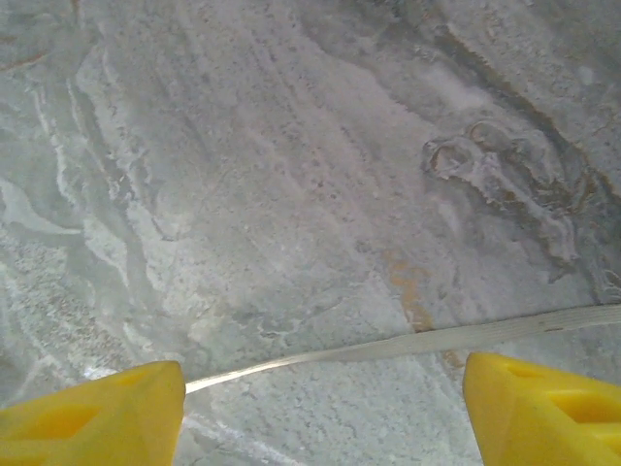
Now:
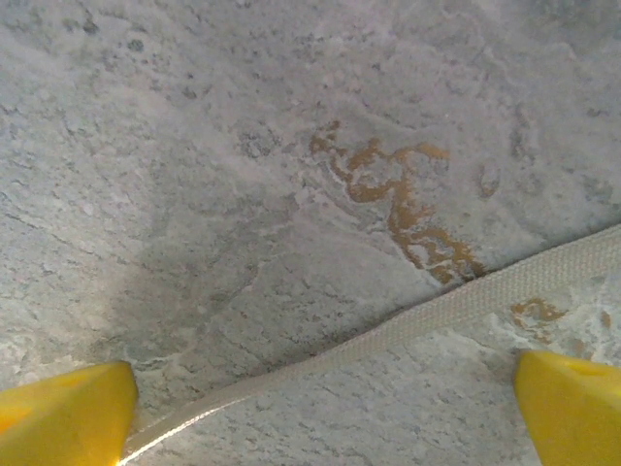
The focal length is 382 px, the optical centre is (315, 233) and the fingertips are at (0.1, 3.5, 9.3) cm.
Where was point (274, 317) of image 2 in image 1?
[340, 327]
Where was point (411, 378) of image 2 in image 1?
[391, 382]
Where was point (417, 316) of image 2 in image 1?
[404, 338]
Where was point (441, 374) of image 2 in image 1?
[405, 383]
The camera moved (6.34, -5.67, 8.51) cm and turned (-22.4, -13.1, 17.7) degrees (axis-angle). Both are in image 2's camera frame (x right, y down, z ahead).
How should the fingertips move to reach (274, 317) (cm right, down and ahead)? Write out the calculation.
In image 1: (340, 327)
Lens distortion: small
With the camera's turn undone = (340, 327) rotated by (22.4, 13.1, -17.7) degrees = (435, 151)
Shift in y = 151 - 317 = -166 px
Pixels from centre = 151 - 233 = -82 px
Depth = (focal length · move down - pixels from centre · move ahead) / shift = (382 · (-5.67) - (-82) · 8.51) / (-166) = (-2165.94 - (-697.82)) / (-166) = -1468.12 / (-166) = 8.8 cm
Right of the camera = (x - centre x) · depth / focal length = (274 - 315) · 8.8 / 382 = -0.9 cm
Down from the camera = (y - centre y) · depth / focal length = (317 - 233) · 8.8 / 382 = 1.9 cm
From the fingertips = (right, down, depth) - fingertips = (-0.9, 1.9, 8.8) - (0.1, 3.5, 9.3) = (-1.0, -1.6, -0.5) cm
Between the fingers? maybe
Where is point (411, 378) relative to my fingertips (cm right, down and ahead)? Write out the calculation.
In image 1: (391, 382)
Lens distortion: small
With the camera's turn undone = (391, 382) rotated by (22.4, 13.1, -17.7) degrees = (501, 189)
Shift in y = 189 - 378 = -189 px
Pixels from centre = 189 - 233 = -44 px
Depth = (focal length · move down - pixels from centre · move ahead) / shift = (382 · (-5.67) - (-44) · 8.51) / (-189) = (-2165.94 - (-374.44)) / (-189) = -1791.5 / (-189) = 9.5 cm
Right of the camera = (x - centre x) · depth / focal length = (411 - 315) · 9.5 / 382 = 2.4 cm
Down from the camera = (y - centre y) · depth / focal length = (378 - 233) · 9.5 / 382 = 3.6 cm
From the fingertips = (right, down, depth) - fingertips = (2.4, 3.6, 9.5) - (0.1, 3.5, 9.3) = (2.3, 0.1, 0.2) cm
Between the fingers? maybe
